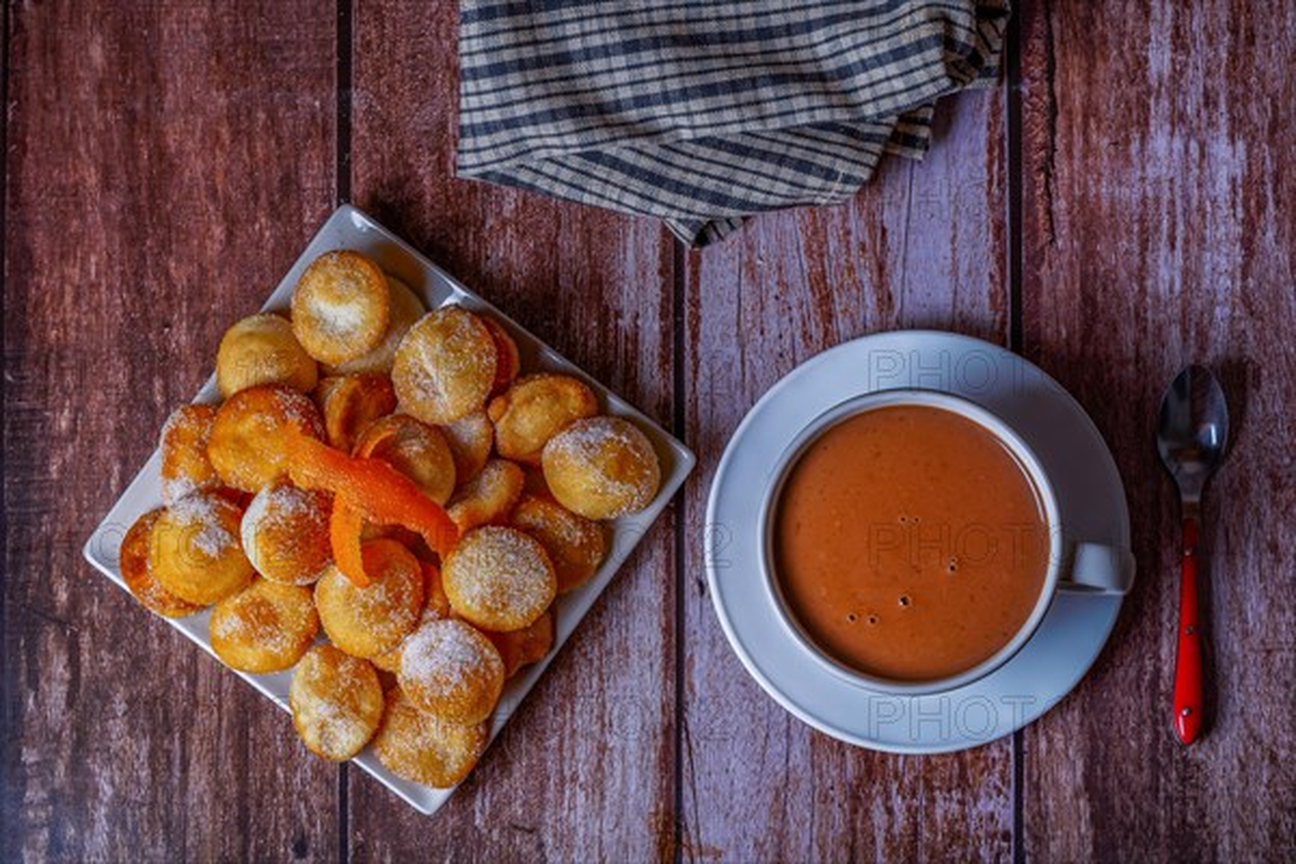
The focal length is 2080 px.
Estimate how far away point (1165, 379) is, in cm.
78.8
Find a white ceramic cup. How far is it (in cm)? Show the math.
Location: (1059, 554)
Opposite edges: (765, 502), (1132, 579)
Size in pixels = sqrt((1132 - 765)^2 + (579 - 502)^2) = 375 px
Real size: about 12.7 cm
Depth = focal length * real size / size in pixels = 2080 * 12.7 / 375 = 70.4 cm
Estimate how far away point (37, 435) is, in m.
0.816
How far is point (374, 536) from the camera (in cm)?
75.5
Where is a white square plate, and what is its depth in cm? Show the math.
Location: (534, 361)
Opposite edges: (115, 504), (685, 448)
Size in pixels = sqrt((685 - 115)^2 + (504 - 448)^2) = 573 px
Real size: about 21.6 cm
Depth = focal length * real size / size in pixels = 2080 * 21.6 / 573 = 78.4 cm
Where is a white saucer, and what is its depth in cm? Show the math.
Location: (1044, 439)
Opposite edges: (858, 741), (975, 340)
Size in pixels = sqrt((975 - 858)^2 + (741 - 340)^2) = 418 px
Real size: about 15.3 cm
Depth = focal length * real size / size in pixels = 2080 * 15.3 / 418 = 76.1 cm
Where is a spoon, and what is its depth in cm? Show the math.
Location: (1191, 474)
Opposite edges: (1186, 741), (1195, 366)
Size in pixels = sqrt((1195 - 1186)^2 + (741 - 366)^2) = 375 px
Real size: about 14.1 cm
Depth = focal length * real size / size in pixels = 2080 * 14.1 / 375 = 78.2 cm
